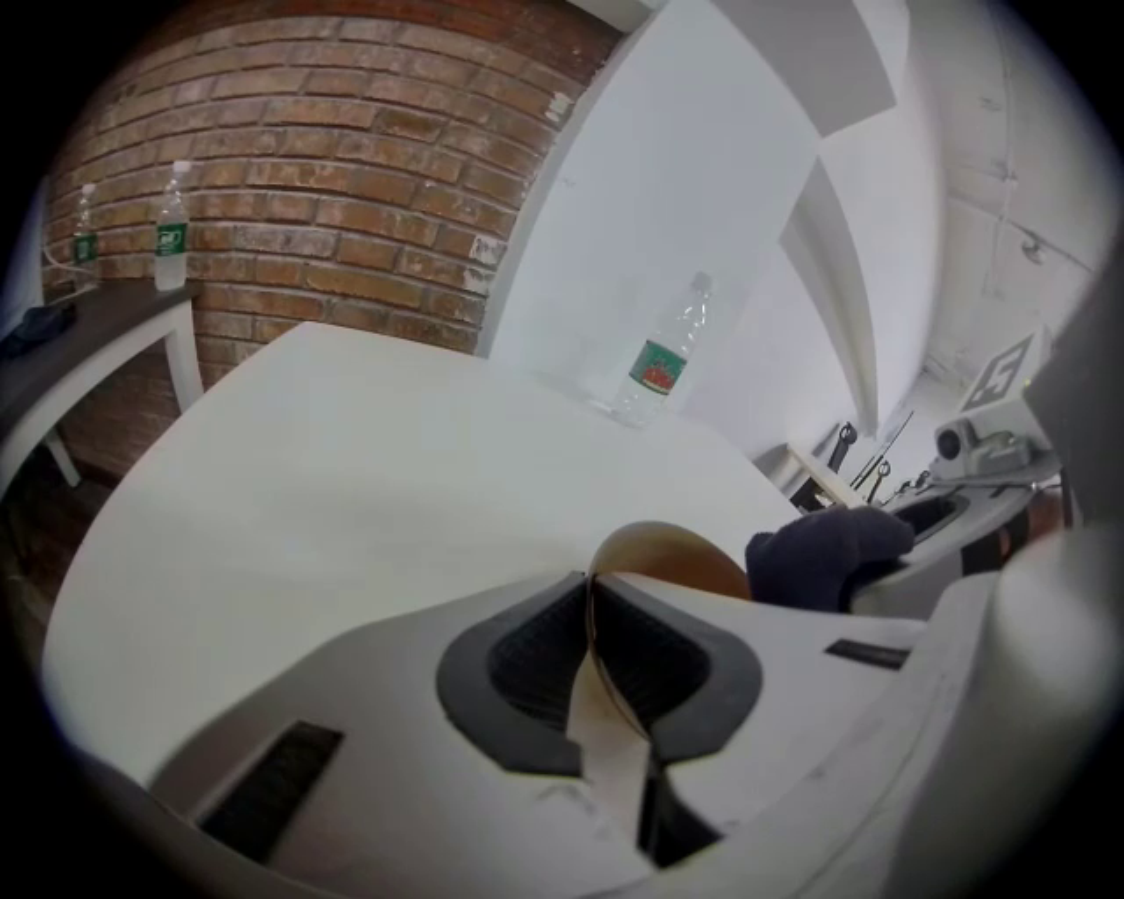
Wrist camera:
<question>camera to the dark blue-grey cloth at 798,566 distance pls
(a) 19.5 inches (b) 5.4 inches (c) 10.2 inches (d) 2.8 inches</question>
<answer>d</answer>
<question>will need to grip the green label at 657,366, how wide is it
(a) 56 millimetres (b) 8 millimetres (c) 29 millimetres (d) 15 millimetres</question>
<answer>a</answer>
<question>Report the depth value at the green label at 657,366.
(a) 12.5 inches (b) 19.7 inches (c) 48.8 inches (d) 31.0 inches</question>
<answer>a</answer>
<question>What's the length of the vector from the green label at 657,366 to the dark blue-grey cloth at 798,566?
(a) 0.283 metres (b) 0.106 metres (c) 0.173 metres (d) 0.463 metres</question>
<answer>a</answer>
